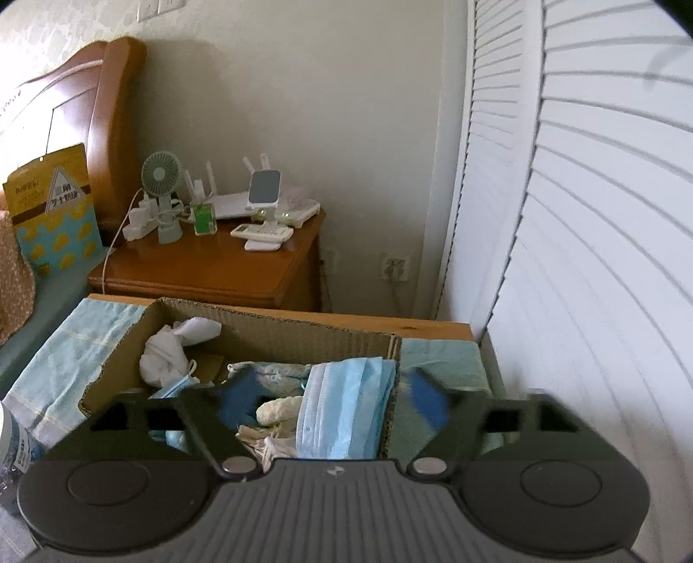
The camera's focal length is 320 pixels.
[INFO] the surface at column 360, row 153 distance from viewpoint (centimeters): 74.5
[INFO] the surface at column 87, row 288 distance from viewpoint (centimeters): 59.4
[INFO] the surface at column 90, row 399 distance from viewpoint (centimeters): 18.8
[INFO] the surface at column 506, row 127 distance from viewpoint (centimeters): 37.6
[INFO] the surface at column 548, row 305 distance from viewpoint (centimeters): 22.5
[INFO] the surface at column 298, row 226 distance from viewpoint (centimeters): 70.5
